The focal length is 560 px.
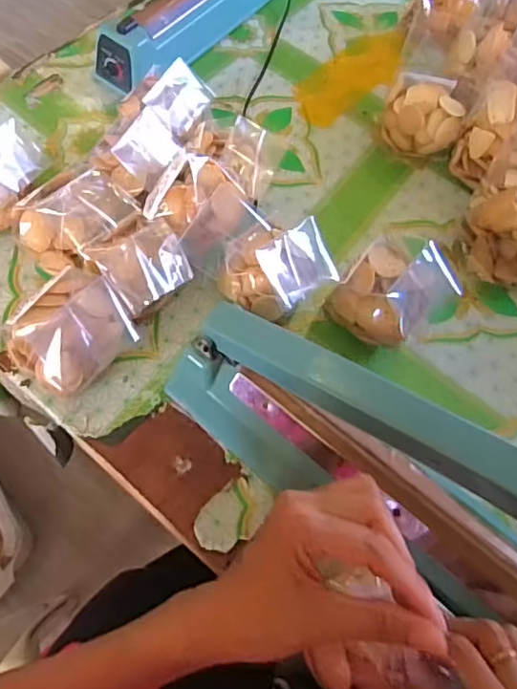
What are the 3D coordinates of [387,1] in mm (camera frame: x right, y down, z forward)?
(210, -550, 811)

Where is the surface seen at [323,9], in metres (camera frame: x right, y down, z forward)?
(0.104, -0.522, 0.784)

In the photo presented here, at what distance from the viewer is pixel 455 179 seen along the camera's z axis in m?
0.68

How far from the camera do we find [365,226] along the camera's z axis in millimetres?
650

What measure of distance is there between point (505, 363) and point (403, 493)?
0.737 feet

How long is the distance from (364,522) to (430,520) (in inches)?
5.34

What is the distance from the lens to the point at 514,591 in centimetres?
44.6

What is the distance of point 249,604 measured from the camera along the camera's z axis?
33.7 cm

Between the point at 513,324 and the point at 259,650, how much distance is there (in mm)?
435

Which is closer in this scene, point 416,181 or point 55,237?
point 55,237

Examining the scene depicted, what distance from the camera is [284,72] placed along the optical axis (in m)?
0.72

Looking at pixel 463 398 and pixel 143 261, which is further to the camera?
pixel 463 398

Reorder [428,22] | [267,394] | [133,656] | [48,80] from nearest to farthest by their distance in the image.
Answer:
1. [133,656]
2. [267,394]
3. [48,80]
4. [428,22]

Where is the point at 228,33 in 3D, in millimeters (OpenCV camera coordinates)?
(-41, -449, 730)

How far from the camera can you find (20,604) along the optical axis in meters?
1.02

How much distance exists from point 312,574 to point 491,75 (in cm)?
55.4

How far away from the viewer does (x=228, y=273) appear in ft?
1.79

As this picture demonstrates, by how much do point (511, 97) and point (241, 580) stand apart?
1.811 ft

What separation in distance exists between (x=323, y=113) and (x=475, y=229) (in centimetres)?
25.2

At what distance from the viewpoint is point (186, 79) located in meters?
0.58

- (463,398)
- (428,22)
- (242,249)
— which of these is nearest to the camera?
(242,249)

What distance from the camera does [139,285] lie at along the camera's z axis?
0.51 metres

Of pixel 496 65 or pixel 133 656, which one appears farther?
pixel 496 65
